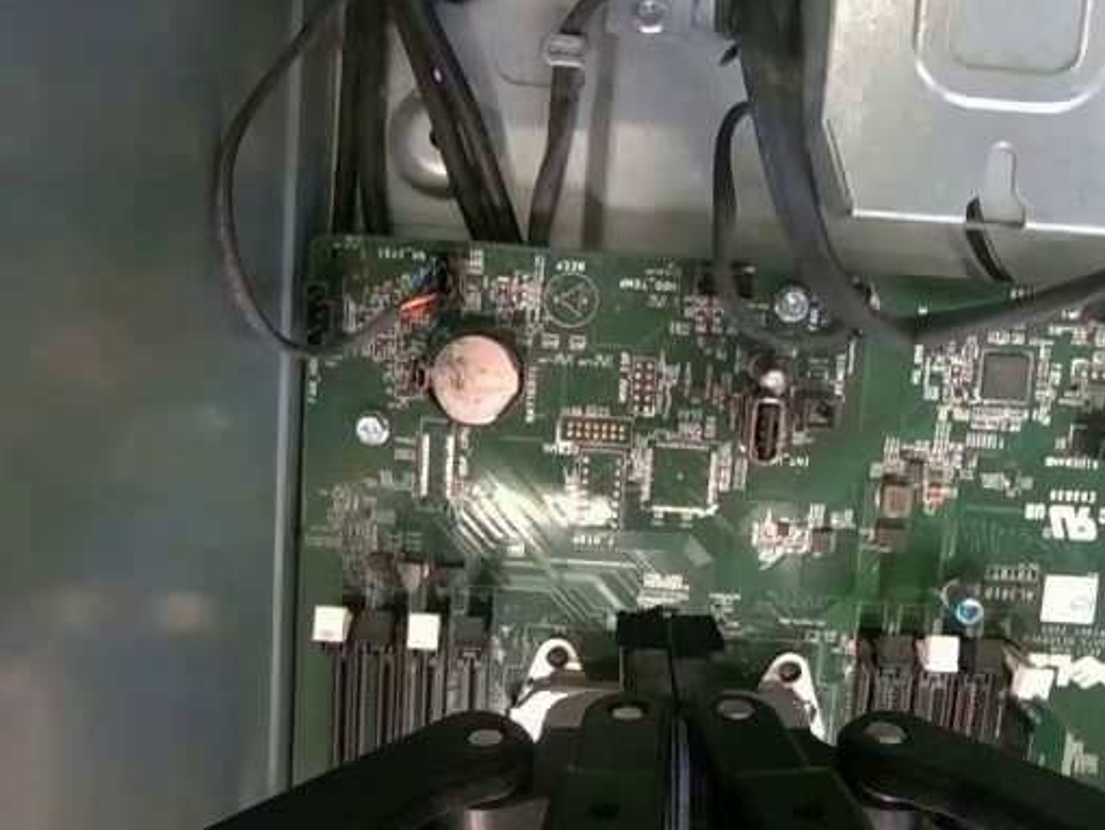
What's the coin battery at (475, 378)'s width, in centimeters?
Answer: Around 2.0 centimeters, I'd say.
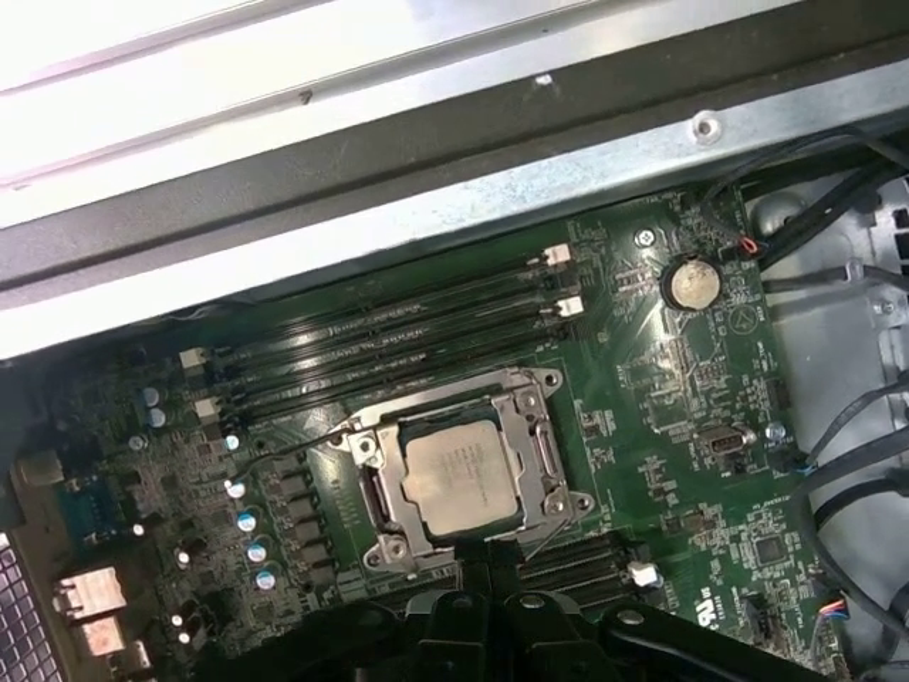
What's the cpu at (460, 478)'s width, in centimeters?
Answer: Around 4.6 centimeters, I'd say.
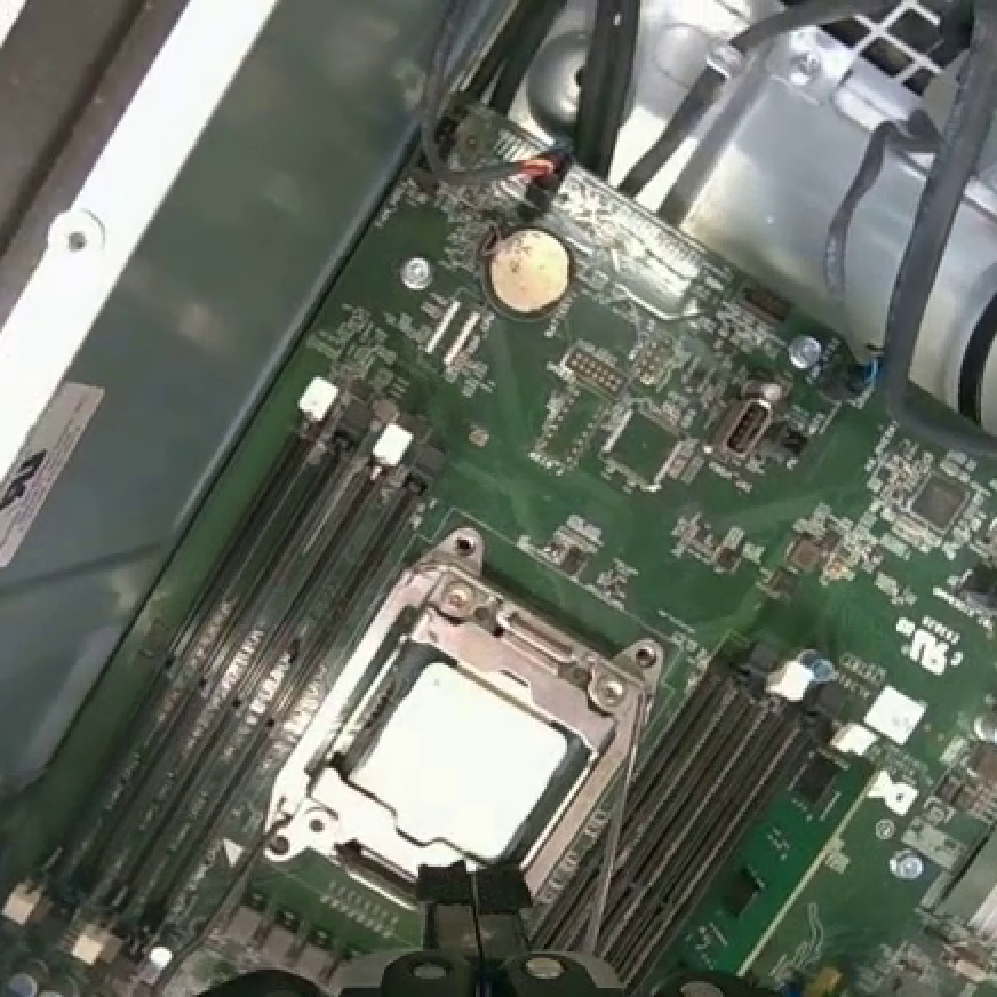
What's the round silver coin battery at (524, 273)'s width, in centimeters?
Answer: Around 2.1 centimeters, I'd say.
